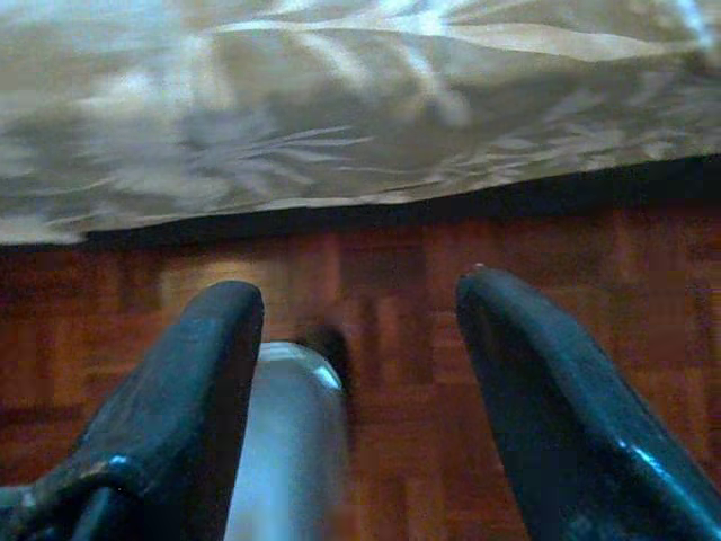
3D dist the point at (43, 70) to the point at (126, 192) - 0.117 m
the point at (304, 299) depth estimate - 0.662 m
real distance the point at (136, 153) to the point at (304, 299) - 0.392 m
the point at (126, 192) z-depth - 0.353 m
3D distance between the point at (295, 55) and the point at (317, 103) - 0.031 m
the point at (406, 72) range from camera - 0.271 m
